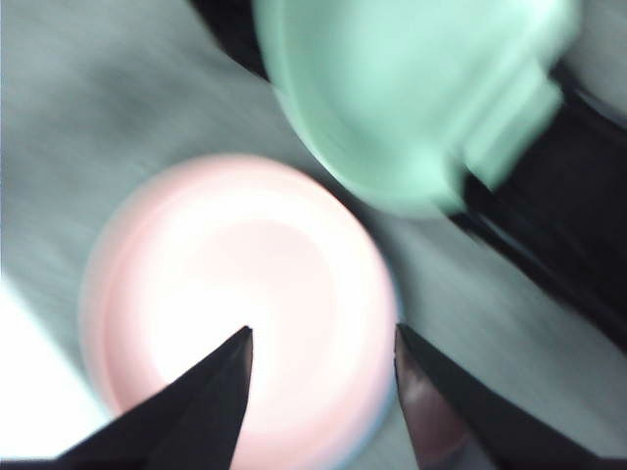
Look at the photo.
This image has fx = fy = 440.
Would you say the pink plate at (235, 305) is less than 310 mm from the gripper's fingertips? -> yes
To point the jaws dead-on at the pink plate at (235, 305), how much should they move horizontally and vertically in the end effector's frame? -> left by 61 mm, down by 87 mm
